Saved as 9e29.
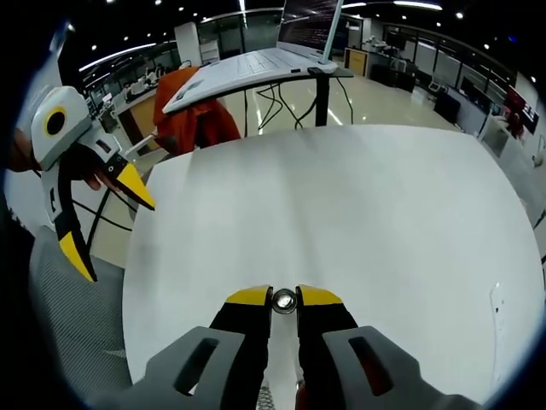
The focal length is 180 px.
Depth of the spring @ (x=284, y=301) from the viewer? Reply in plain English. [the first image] The depth is 12.0 centimetres.
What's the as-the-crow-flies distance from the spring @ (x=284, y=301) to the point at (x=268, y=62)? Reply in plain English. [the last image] Straight line: 34.2 centimetres.
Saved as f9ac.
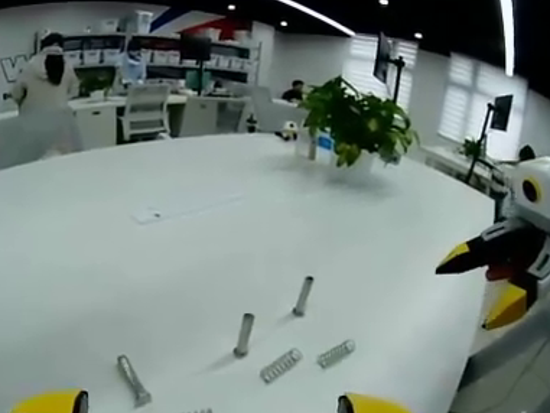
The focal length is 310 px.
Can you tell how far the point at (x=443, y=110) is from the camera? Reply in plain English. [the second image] About 483.4 centimetres.
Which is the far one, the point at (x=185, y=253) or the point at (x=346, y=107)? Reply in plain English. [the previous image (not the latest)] Looks like the point at (x=346, y=107).
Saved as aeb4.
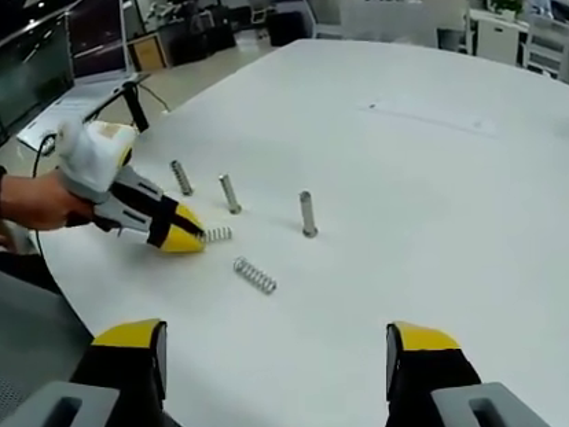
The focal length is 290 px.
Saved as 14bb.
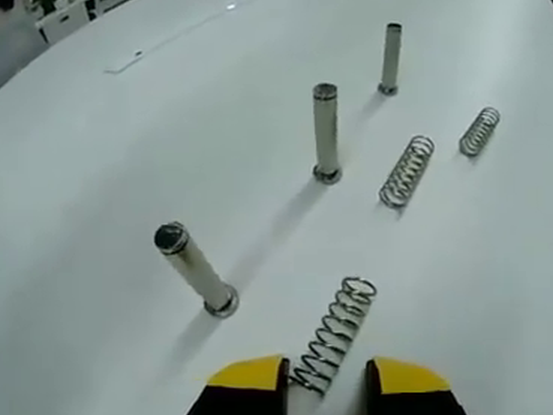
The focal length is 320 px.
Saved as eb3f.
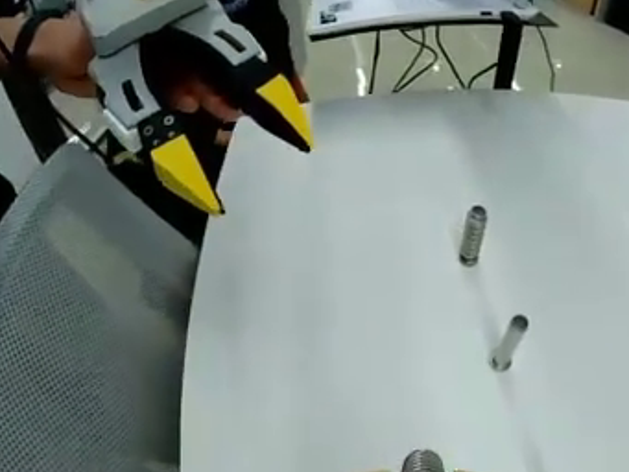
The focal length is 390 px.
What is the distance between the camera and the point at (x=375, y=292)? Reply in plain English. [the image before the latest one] That's 13.6 centimetres.
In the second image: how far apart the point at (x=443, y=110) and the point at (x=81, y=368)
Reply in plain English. Around 603.2 centimetres.
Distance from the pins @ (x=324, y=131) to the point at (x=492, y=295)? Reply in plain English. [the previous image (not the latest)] approx 11.7 centimetres
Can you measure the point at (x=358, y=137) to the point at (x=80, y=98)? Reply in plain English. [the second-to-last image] Looks like 34.8 centimetres.
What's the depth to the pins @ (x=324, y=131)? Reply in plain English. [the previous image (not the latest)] Looks like 15.4 centimetres.
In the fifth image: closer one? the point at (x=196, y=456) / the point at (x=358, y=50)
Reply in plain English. The point at (x=196, y=456), I think.
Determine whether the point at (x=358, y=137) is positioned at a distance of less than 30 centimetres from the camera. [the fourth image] Yes
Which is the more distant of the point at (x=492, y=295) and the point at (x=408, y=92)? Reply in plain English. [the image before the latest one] It would be the point at (x=408, y=92).
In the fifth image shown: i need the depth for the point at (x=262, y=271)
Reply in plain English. I'd estimate 33.9 centimetres.
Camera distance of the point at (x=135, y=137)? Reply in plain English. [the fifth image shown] 19.1 centimetres from the camera.
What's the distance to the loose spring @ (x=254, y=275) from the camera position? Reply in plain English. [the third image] It's 29.8 centimetres away.
